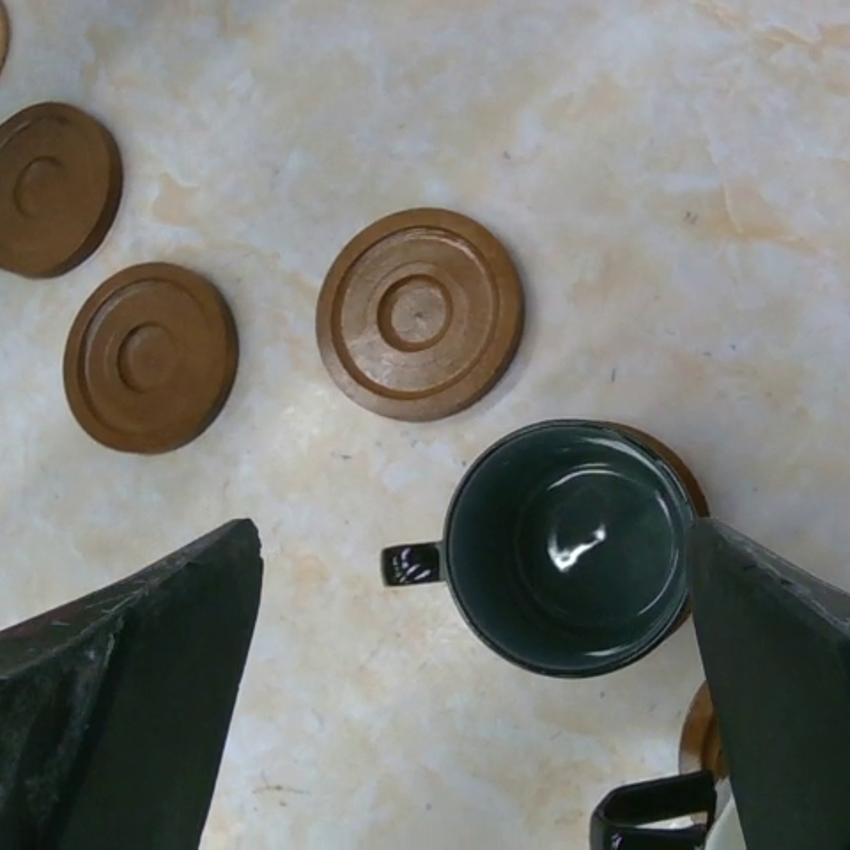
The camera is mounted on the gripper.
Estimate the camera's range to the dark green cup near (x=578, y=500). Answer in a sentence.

The picture puts the dark green cup near (x=578, y=500) at a depth of 34.3cm.

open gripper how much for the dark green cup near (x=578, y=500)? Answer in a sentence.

The width across the dark green cup near (x=578, y=500) works out to 9.3cm.

